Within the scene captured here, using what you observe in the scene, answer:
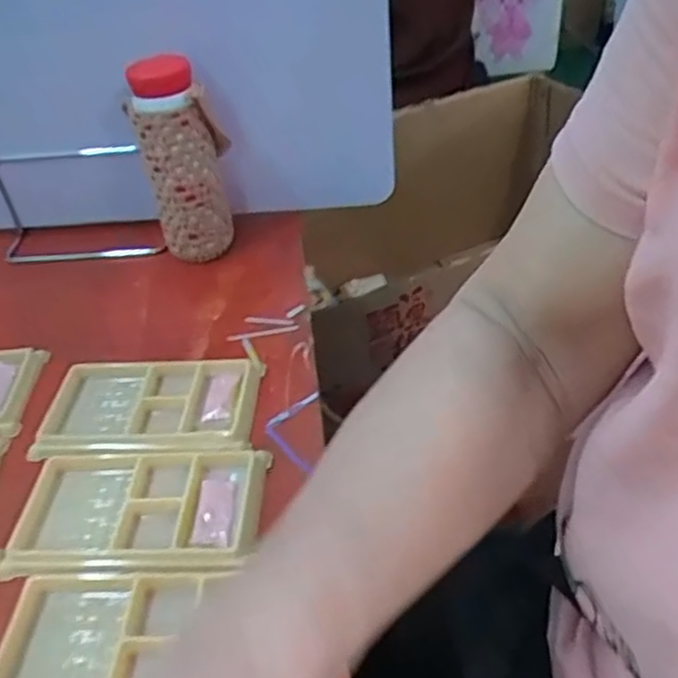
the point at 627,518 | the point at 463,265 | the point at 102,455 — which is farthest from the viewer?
the point at 463,265

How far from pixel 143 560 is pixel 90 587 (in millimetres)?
28

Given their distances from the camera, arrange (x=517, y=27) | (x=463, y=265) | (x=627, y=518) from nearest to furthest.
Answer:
(x=627, y=518) → (x=463, y=265) → (x=517, y=27)

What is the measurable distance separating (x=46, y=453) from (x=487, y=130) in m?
0.973

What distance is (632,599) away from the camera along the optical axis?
26.5cm

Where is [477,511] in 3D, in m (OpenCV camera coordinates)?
(0.058, 0.072, 0.293)

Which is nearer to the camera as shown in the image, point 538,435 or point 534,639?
point 538,435

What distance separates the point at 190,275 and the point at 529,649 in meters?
0.372

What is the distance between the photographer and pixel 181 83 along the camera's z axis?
50.9 cm

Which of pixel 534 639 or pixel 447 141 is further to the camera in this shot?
pixel 447 141

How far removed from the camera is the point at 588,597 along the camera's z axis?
1.033ft

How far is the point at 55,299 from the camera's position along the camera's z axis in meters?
0.578

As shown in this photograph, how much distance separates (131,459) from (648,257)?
1.019 feet

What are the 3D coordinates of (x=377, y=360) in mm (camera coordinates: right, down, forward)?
(42, 23, 760)

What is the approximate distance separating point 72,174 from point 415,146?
61.0cm

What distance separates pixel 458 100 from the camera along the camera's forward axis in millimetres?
1092

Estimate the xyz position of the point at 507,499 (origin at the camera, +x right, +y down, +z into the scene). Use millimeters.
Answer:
(73, 70, 304)

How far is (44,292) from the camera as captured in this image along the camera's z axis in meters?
0.589

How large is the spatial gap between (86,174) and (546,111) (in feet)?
2.745

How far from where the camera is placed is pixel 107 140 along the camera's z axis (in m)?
0.588

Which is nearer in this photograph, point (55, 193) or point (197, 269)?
point (197, 269)

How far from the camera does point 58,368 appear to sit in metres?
0.514

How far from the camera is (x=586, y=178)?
26.4 cm
